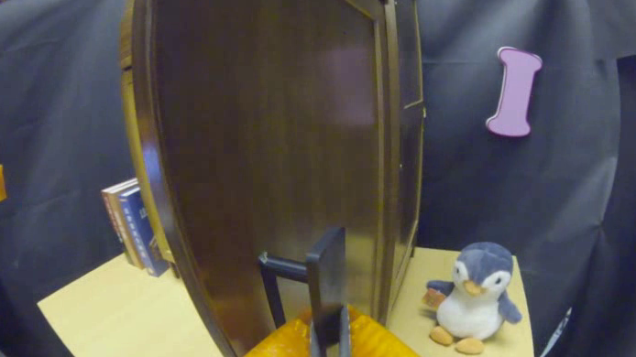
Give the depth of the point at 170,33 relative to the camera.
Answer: 0.084 meters
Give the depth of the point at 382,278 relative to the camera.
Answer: 0.361 meters
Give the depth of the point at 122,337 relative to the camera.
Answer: 0.421 meters
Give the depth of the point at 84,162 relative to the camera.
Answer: 0.794 meters
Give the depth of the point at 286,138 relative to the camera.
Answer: 0.158 meters
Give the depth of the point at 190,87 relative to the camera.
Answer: 0.097 meters
